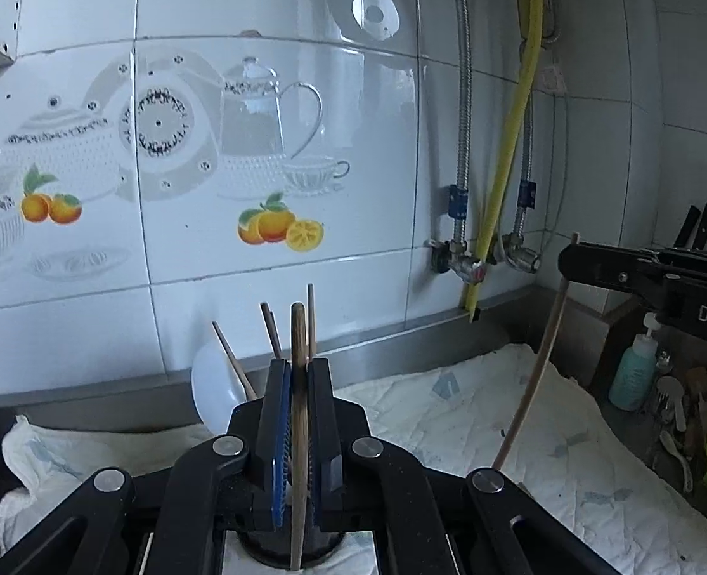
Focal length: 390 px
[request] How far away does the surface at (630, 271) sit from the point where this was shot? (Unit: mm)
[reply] ~154 millimeters
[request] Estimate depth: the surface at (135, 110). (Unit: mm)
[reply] ~298 millimeters
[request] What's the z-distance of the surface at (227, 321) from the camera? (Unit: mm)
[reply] ~427 millimeters
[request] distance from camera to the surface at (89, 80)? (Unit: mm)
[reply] ~262 millimeters
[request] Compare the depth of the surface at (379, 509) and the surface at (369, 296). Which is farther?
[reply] the surface at (369, 296)
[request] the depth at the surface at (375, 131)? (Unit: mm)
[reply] ~436 millimeters
